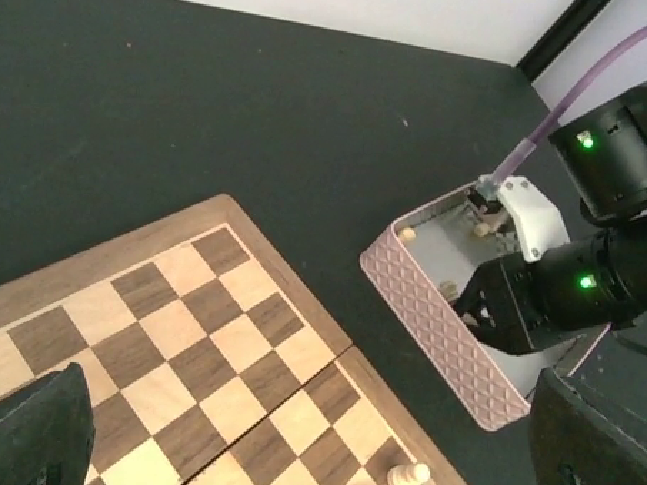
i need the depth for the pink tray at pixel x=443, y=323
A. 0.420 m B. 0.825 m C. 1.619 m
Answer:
A.
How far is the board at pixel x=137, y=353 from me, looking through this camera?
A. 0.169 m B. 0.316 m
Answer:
B.
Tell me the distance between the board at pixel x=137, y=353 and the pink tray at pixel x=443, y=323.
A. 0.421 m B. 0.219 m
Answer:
B.
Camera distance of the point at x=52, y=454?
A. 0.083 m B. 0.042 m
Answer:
A.
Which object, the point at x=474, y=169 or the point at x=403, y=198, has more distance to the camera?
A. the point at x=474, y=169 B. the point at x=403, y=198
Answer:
A.
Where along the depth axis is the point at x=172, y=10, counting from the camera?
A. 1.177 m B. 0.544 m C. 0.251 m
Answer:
B.
